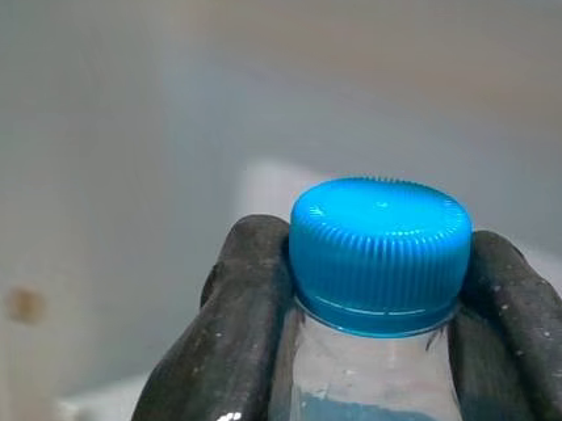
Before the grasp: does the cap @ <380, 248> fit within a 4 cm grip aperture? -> yep
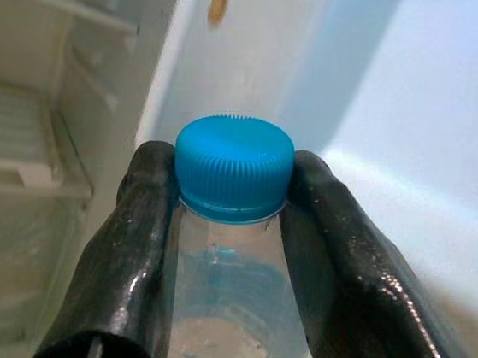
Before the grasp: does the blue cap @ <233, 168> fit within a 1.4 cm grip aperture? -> nope
